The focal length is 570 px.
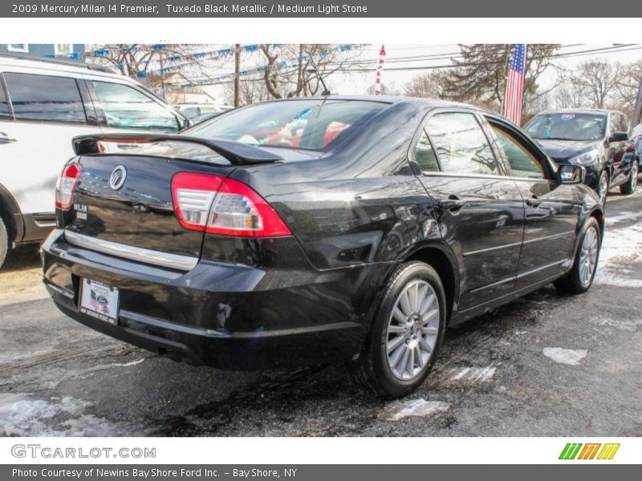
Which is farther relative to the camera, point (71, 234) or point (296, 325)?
point (71, 234)

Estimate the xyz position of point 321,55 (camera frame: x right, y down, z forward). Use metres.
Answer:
(0.02, -9.65, 29.73)

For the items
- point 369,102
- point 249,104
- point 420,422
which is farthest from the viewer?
point 249,104

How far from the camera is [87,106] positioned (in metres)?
5.74

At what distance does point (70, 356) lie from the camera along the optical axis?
134 inches

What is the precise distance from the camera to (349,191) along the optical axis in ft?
8.48

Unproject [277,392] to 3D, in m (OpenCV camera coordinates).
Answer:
(-0.23, 0.80, 2.99)

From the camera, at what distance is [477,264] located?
3371mm

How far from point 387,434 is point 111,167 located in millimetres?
1768

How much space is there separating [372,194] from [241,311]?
86 centimetres

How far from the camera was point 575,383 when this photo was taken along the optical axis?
3221 mm

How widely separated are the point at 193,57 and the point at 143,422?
81.9 ft

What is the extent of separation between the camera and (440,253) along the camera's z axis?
3107 millimetres

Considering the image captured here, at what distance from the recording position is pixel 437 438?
8.44ft

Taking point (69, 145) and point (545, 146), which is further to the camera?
point (545, 146)

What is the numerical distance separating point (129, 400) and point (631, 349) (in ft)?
10.3

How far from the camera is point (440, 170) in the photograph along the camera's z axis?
3.20 m

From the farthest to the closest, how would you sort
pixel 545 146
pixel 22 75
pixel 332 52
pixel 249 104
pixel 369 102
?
pixel 332 52, pixel 545 146, pixel 22 75, pixel 249 104, pixel 369 102

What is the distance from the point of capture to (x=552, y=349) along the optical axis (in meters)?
3.74

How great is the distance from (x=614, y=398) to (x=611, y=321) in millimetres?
1450

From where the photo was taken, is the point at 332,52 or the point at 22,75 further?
the point at 332,52

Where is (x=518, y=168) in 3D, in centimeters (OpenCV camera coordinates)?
(140, -51, 404)

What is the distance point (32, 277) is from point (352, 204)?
153 inches
